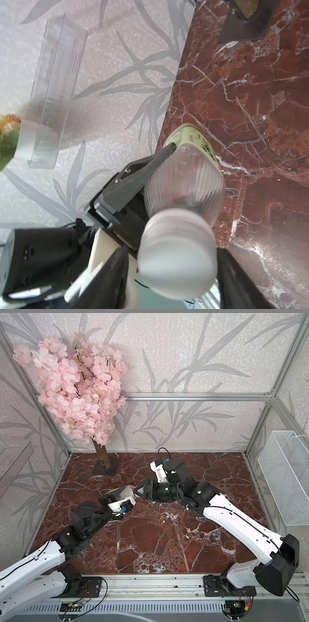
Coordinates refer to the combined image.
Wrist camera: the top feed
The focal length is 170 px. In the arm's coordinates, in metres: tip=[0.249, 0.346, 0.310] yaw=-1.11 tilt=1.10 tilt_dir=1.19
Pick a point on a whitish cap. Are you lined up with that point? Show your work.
Whitish cap: pixel (176, 265)
Spot straight below the gripper: (170, 254)
Error right in the image: about 0.016 m
Error up in the image: about 0.000 m
Image right, in the arm's axes = (cos(yaw), sin(yaw)) = (cos(-1.11), sin(-1.11)) = (0.445, -0.896)
Image up, in the arm's axes = (-sin(yaw), cos(yaw)) = (0.896, 0.445)
Move = error right * image right + error up * image up = 0.016 * (0.445, -0.896) + 0.000 * (0.896, 0.445) = (0.007, -0.014) m
Goal = tip + move = (0.249, 0.346) + (0.007, -0.014) = (0.256, 0.332) m
Length of the move = sqrt(0.007^2 + (-0.014)^2) = 0.016 m
Lined up (within 0.02 m)? 0.016 < 0.02, so yes
